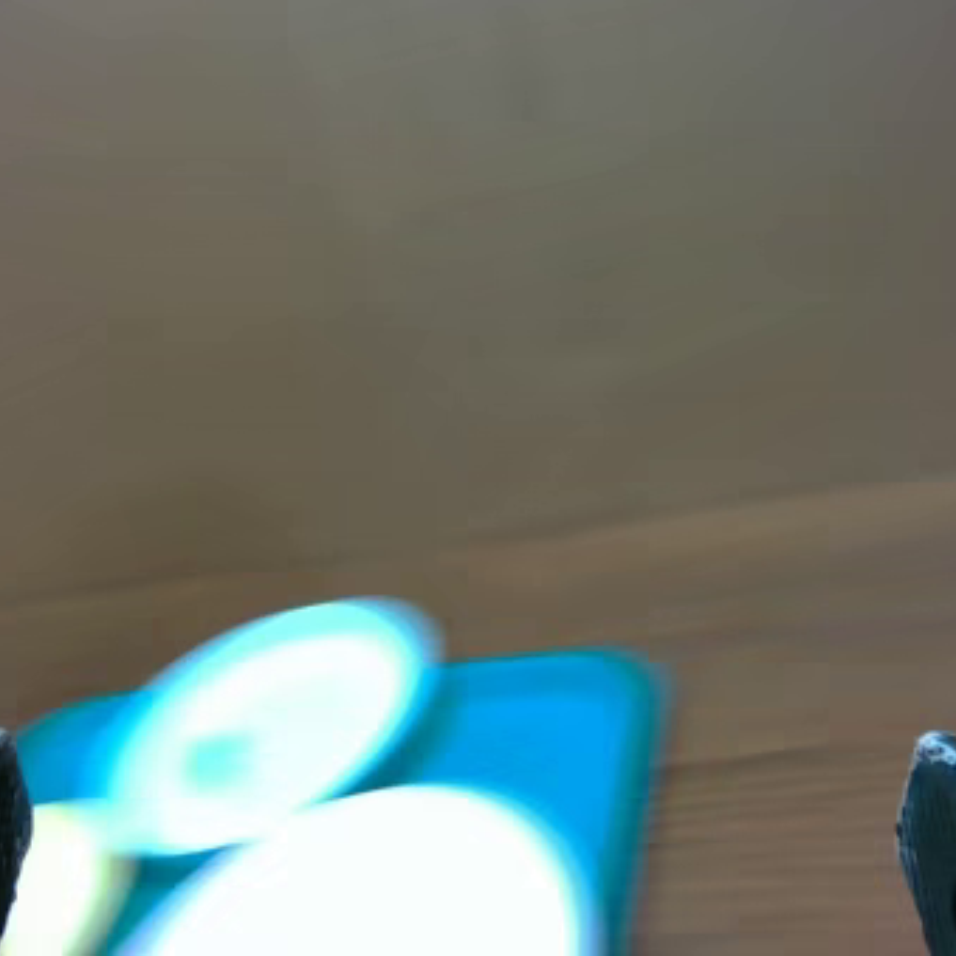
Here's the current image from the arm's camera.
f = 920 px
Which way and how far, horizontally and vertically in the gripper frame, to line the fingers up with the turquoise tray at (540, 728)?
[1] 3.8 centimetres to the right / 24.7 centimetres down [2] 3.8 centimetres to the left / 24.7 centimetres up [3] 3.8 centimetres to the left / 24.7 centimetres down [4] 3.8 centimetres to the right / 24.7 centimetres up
[1] 3.8 centimetres to the right / 24.7 centimetres down
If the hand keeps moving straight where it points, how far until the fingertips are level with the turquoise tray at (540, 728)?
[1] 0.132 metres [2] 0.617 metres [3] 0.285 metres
[3] 0.285 metres
